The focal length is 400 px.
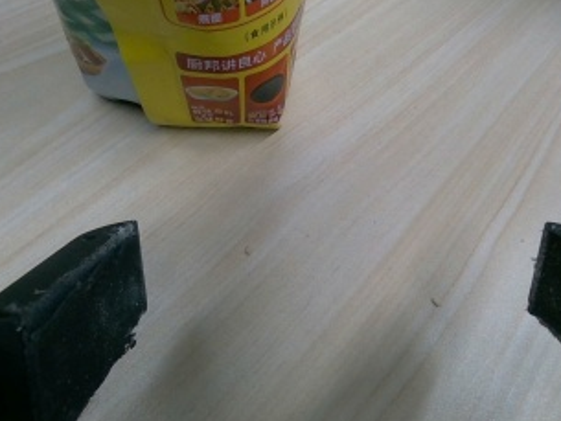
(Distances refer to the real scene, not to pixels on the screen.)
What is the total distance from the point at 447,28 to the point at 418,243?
0.125m

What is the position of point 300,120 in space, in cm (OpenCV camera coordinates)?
(0.8, -3.6, 15.9)

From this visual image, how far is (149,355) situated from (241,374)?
0.026 metres

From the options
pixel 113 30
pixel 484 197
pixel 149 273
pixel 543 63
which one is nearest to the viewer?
pixel 113 30

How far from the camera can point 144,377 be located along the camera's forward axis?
11.0 centimetres

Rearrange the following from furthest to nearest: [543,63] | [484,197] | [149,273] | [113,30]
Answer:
[543,63] > [484,197] > [149,273] > [113,30]

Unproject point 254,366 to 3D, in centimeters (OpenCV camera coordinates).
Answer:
(-0.7, 4.4, 11.3)

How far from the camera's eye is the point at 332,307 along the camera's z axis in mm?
122

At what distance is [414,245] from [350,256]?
23mm

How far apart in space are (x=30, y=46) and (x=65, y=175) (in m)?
0.071

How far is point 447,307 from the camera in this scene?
0.123 meters

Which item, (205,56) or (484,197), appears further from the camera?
(484,197)

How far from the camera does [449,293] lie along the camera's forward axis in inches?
4.95

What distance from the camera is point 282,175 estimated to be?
5.72 inches

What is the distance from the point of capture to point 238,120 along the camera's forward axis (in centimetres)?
13.9

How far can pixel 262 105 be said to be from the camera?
0.132 meters

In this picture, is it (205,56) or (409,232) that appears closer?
(205,56)

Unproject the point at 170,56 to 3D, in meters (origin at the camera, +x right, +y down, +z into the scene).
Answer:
(-0.029, -0.041, 0.107)

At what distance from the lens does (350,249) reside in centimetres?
13.2

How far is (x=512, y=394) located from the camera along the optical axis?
0.365ft

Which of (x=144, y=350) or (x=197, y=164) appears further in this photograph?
(x=197, y=164)

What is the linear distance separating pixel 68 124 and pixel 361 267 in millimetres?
118

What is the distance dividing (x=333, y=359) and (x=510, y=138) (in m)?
0.118
